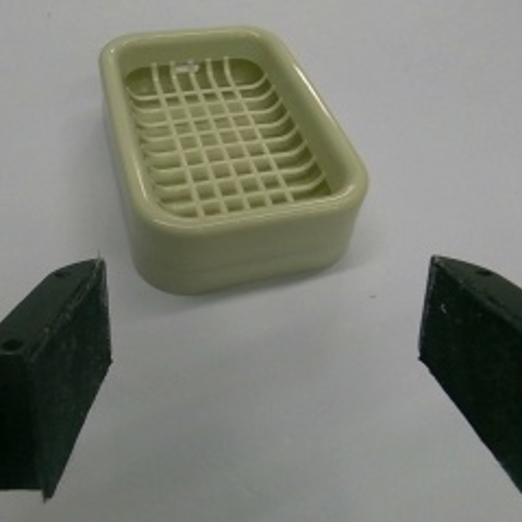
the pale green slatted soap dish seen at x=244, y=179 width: 3.3 inches.
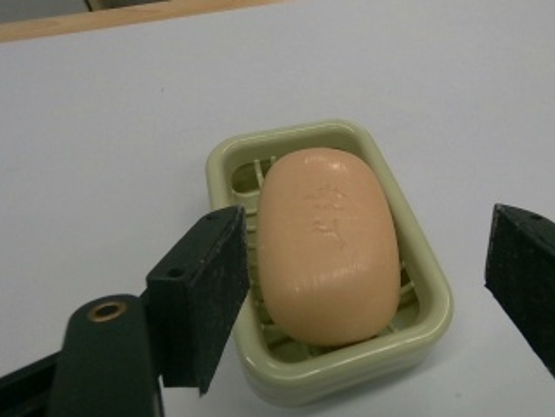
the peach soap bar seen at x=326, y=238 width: 2.1 inches.
